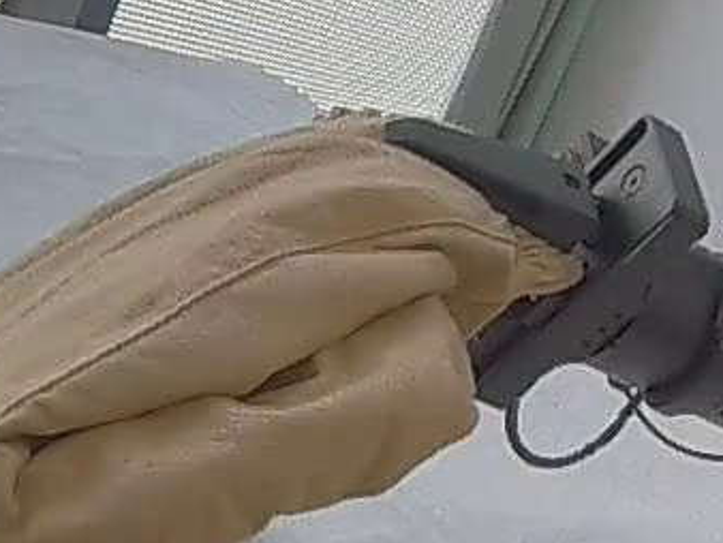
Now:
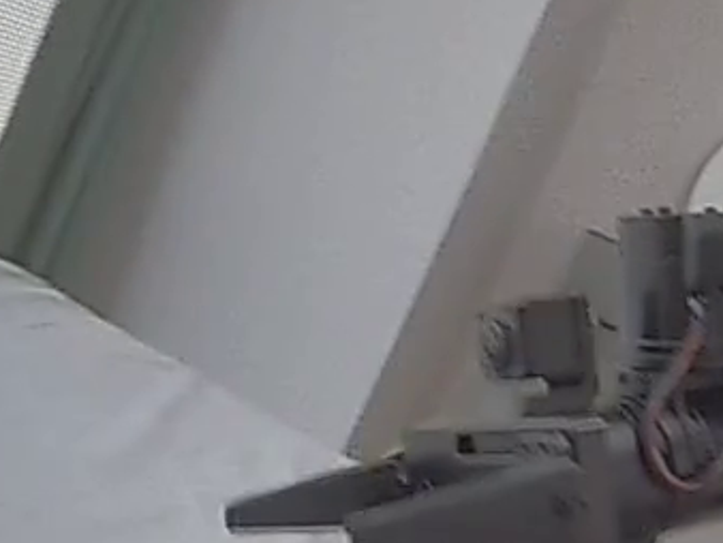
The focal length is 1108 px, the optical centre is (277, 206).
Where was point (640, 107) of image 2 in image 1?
out of view
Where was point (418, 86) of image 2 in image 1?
out of view
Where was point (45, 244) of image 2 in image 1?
hidden
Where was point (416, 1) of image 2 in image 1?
out of view
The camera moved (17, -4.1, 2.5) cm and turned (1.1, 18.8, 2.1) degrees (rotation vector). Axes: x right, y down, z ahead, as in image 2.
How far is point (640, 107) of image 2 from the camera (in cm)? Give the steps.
In image 1: out of view, so can't triangulate
Depth ≈ 265.8 cm
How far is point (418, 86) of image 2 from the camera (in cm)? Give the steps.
In image 1: out of view, so can't triangulate
Depth ≈ 212.4 cm
